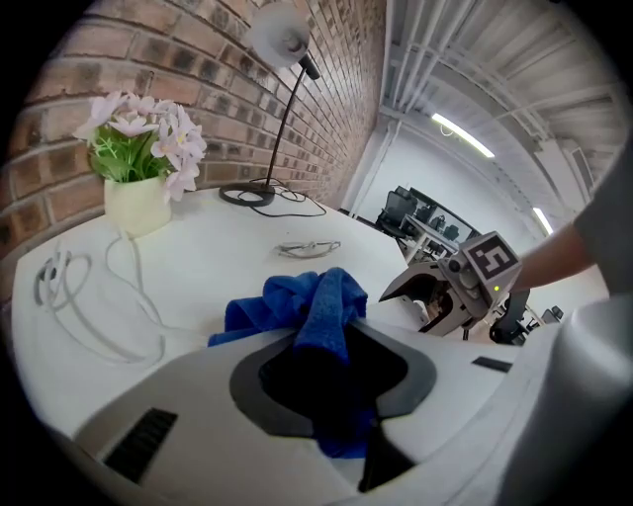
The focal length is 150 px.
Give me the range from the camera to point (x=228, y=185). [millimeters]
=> 383 mm
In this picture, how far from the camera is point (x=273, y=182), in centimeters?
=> 63.4 cm
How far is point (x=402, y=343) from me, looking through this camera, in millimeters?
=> 64 mm
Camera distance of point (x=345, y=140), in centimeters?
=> 135.6 cm
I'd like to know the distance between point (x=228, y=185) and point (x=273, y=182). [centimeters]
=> 27.8 cm
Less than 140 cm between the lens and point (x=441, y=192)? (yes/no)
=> No
